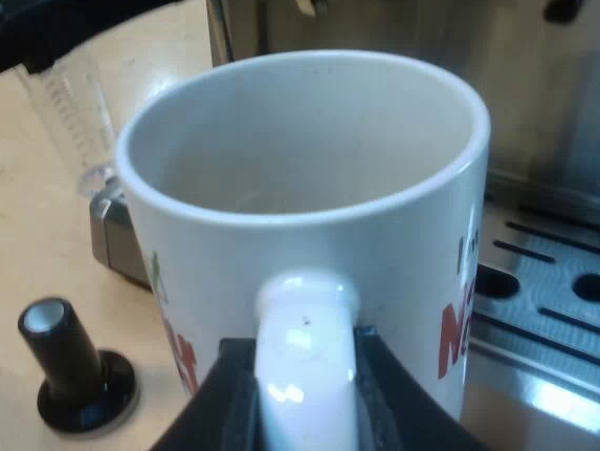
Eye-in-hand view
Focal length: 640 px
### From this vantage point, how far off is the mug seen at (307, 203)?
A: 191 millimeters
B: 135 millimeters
A

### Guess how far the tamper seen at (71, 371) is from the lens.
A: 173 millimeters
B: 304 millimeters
B

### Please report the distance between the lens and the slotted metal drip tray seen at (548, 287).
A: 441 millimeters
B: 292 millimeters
B

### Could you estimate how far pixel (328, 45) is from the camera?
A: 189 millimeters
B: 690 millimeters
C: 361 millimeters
C

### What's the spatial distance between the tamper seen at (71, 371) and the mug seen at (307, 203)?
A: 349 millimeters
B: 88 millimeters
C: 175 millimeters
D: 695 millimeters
C

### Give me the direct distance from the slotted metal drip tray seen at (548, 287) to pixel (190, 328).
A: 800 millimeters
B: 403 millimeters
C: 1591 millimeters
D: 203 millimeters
D

